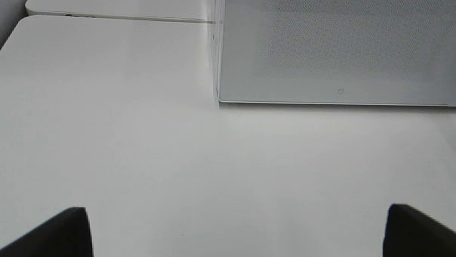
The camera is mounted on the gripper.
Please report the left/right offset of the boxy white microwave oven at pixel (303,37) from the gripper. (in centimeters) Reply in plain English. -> The horizontal offset in the image from the tool tip to the boxy white microwave oven at pixel (303,37) is 8.0cm to the right.
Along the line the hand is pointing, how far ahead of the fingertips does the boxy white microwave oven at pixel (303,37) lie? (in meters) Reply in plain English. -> The forward distance from the fingertips along the gripper's pointing direction to the boxy white microwave oven at pixel (303,37) is 0.352m.
